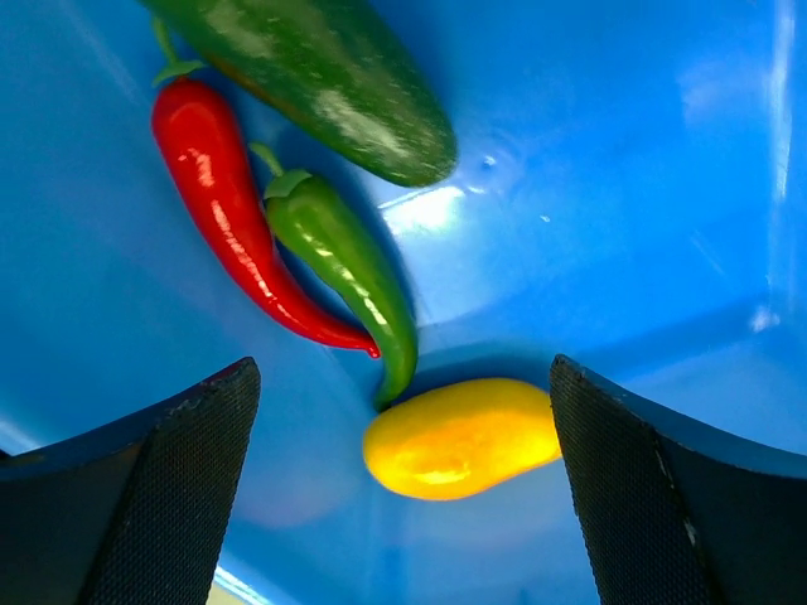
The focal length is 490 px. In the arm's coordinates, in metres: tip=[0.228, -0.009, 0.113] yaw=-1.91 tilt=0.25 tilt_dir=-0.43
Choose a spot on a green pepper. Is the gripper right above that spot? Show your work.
Green pepper: pixel (309, 217)
Where the gripper would land: (395, 211)
Error right in the image ≈ -0.036 m
Error up in the image ≈ 0.011 m
Image right, in the arm's axes = (cos(yaw), sin(yaw)) = (cos(-1.91), sin(-1.91)) = (-0.333, -0.943)
Image up, in the arm's axes = (-sin(yaw), cos(yaw)) = (0.943, -0.333)
Move = error right × image right + error up × image up = -0.036 × (-0.333, -0.943) + 0.011 × (0.943, -0.333) = (0.022, 0.030) m
Goal = tip + move = (0.228, -0.009) + (0.022, 0.030) = (0.250, 0.021) m
Length of the move = √(0.022² + 0.030²) = 0.037 m
Lined up (within 0.02 m)? 0.037 ≥ 0.02, so no
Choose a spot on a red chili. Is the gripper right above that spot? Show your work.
Red chili: pixel (194, 125)
Where the gripper would land: (395, 211)
Error right in the image ≈ -0.073 m
Error up in the image ≈ 0.048 m
Image right, in the arm's axes = (cos(yaw), sin(yaw)) = (cos(-1.91), sin(-1.91)) = (-0.333, -0.943)
Image up, in the arm's axes = (-sin(yaw), cos(yaw)) = (0.943, -0.333)
Move = error right × image right + error up × image up = -0.073 × (-0.333, -0.943) + 0.048 × (0.943, -0.333) = (0.070, 0.053) m
Goal = tip + move = (0.228, -0.009) + (0.070, 0.053) = (0.298, 0.044) m
Length of the move = √(0.070² + 0.053²) = 0.088 m
Lined up (within 0.02 m)? 0.088 ≥ 0.02, so no
